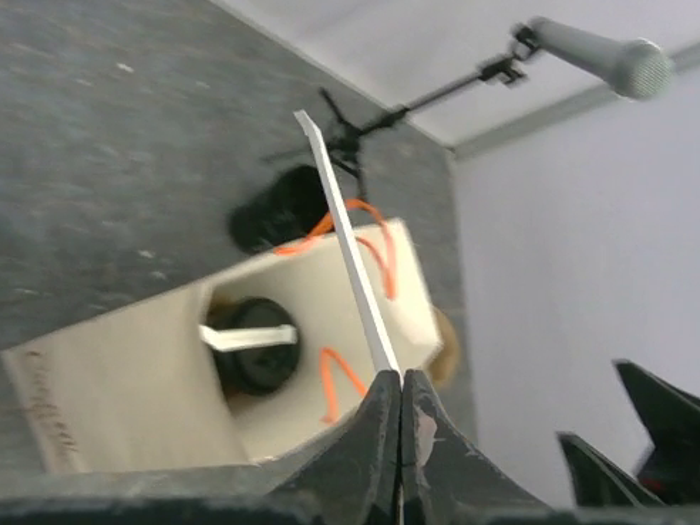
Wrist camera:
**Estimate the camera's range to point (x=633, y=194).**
95.3 cm

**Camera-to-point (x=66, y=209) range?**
59.4 cm

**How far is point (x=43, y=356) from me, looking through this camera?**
48.1 cm

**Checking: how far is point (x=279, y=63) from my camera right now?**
86.8 cm

